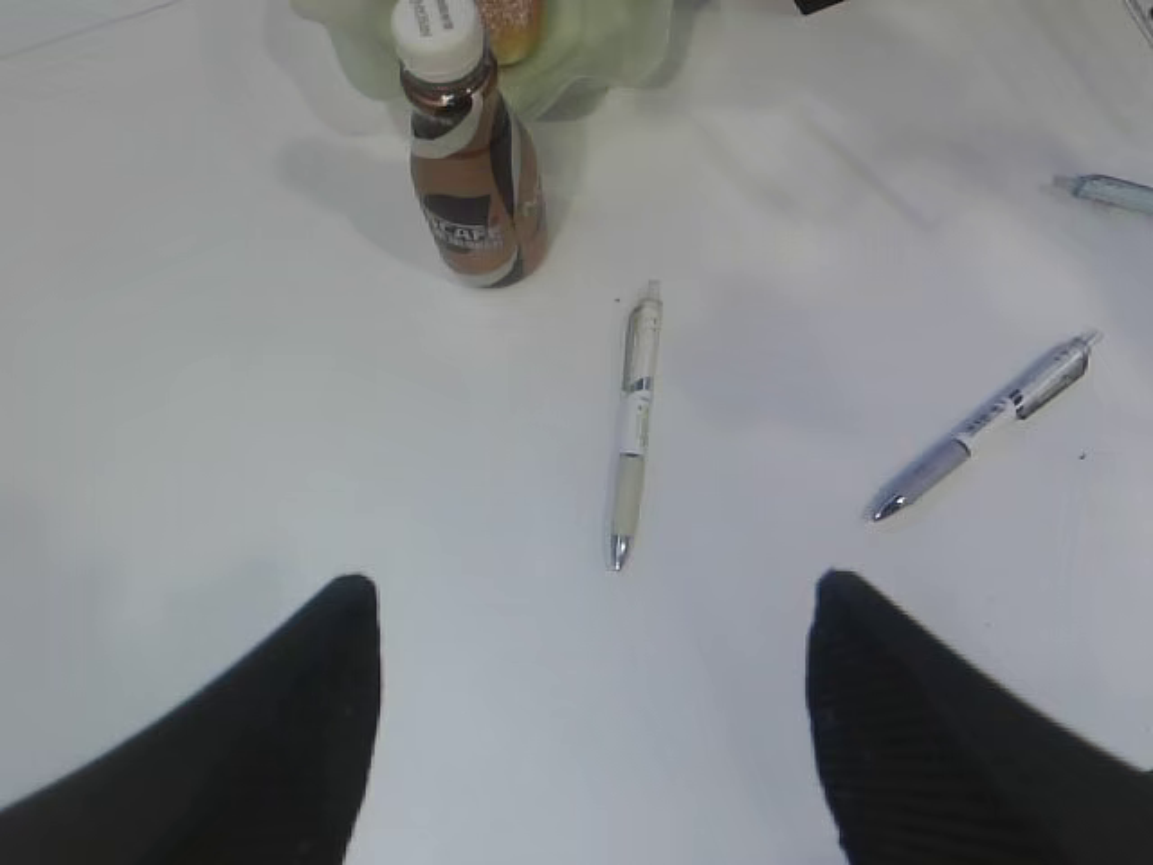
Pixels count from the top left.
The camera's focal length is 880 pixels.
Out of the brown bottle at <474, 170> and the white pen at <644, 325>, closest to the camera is the brown bottle.
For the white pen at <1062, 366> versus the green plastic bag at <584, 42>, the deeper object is the green plastic bag.
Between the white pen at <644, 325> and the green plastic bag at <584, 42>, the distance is 18 cm.
